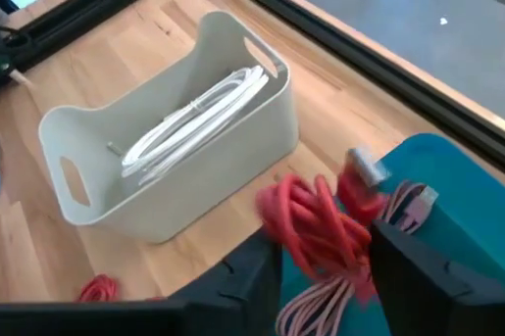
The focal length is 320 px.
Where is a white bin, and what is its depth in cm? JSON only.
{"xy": [148, 215], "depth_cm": 23.9}
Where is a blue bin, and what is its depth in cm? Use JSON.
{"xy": [483, 228], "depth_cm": 22.4}
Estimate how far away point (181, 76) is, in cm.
32.6
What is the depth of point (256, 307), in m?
0.066
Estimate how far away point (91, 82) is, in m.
0.414
